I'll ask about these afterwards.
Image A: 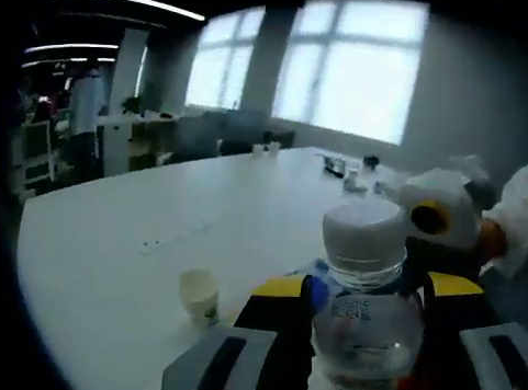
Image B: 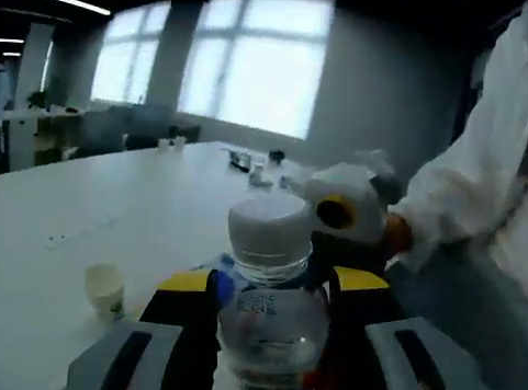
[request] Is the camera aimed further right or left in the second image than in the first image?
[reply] right
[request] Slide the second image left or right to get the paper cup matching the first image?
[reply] right
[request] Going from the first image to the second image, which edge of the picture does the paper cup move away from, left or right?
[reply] right
